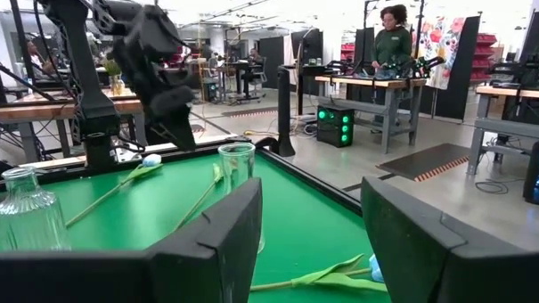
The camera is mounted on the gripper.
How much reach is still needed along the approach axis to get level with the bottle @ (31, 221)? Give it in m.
About 0.181 m.
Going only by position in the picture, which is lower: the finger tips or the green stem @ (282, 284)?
In the picture, the green stem @ (282, 284) appears lower than the finger tips.
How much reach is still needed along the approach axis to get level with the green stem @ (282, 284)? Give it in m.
About 0.150 m.
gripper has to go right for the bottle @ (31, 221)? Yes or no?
No
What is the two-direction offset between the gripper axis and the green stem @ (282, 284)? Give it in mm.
You'd move 11 mm left and 208 mm down.
